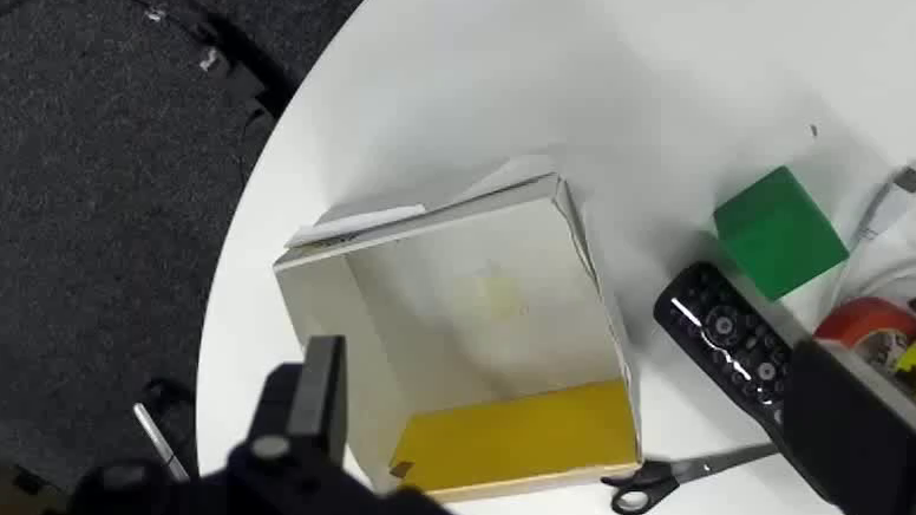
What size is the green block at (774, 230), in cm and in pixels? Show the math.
Real span: about 6.4 cm
Endpoints: (746, 189), (808, 279)
Span in pixels = sqrt((808 - 746)^2 + (279 - 189)^2) = 109 px
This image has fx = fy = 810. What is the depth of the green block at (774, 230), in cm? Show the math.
Depth = focal length * real span / span in pixels = 810 * 6.4 / 109 = 47.6 cm
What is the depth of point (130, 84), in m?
1.413
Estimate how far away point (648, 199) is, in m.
0.513
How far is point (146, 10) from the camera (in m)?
1.346
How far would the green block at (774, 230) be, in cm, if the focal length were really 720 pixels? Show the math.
Depth = focal length * real span / span in pixels = 720 * 6.4 / 109 = 42.3 cm
